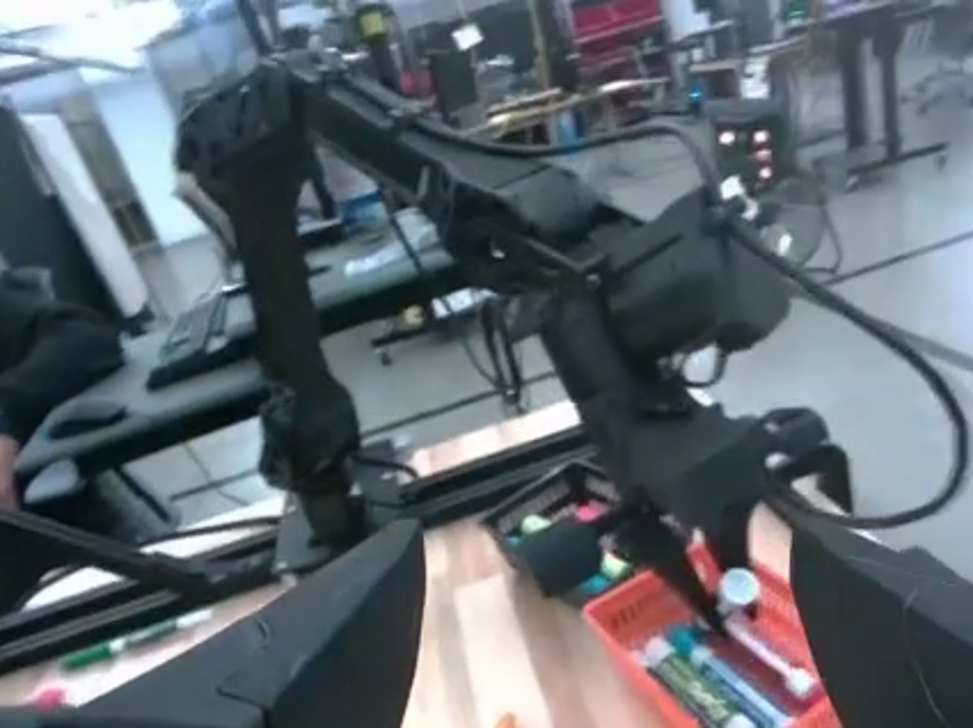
Ignoring left-right and up-down, how far ahead of the fingers along the gripper's pointing direction is the orange basket at pixel column 637, row 610? Use a full sentence.
Answer: Projected onto the approach axis, the distance from the fingertips to the orange basket at pixel column 637, row 610 comes to 319 millimeters.
Give me the side offset to the orange basket at pixel column 637, row 610, measured from the fingertips. Use a full sentence.
Answer: The arm's lateral step to align the jaws with the orange basket at pixel column 637, row 610 is 56 millimeters to the right.
how much up/down does the arm need to go, in the gripper's frame, to face the orange basket at pixel column 637, row 610 straight on
Use a full sentence.
Answer: In the gripper's frame, the orange basket at pixel column 637, row 610 sits relative to its pointing line, up or down, at 238 millimeters down.
